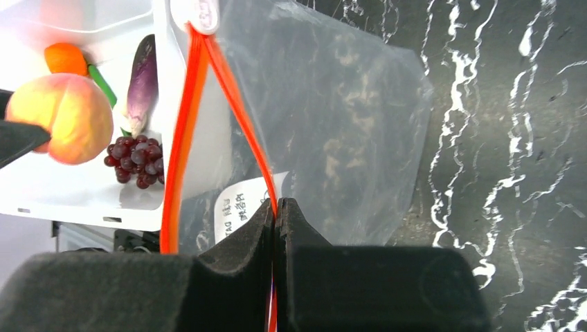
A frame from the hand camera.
I'd like the distance from the camera to the point at (504, 65). Answer in centimetres. Answer: 30.1 cm
How much is the distance from the point at (468, 164) to the point at (254, 234) in centimetres? Answer: 30.5 cm
How far do you reckon the point at (565, 153) is from the point at (504, 65) in centimetres? Answer: 10.3 cm
Depth to the point at (358, 121), please. Answer in centimetres. Answer: 36.8 cm
From where this photo was taken, how far away is the point at (254, 234) in centimetres? Answer: 9.6 cm
